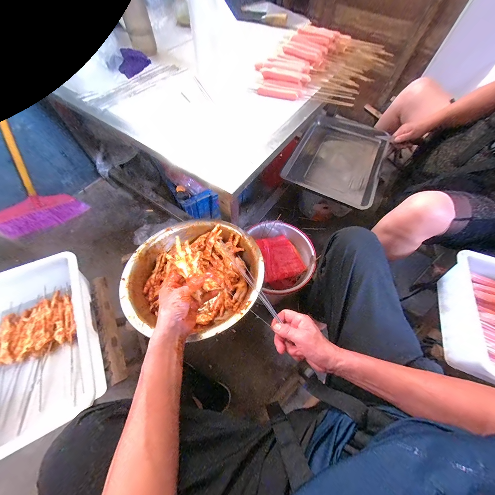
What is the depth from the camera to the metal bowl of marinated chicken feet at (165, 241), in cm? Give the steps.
Edges: (119, 281), (262, 280)
Physical size across the line of sight ≈ 35.0 cm
Size in the image = √((262 − 119)² + (281 − 280)²) = 143 px
Focal length ≈ 210 px
Depth = focal length × physical size / size in the image = 210 × 35.0 / 143 = 51.4 cm
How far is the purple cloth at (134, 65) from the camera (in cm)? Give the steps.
Edges: (121, 63), (150, 63)
Physical size across the line of sight ≈ 8.6 cm
Size in the image = 150 − 121 = 29 px
Depth = focal length × physical size / size in the image = 210 × 8.6 / 29 = 62.3 cm
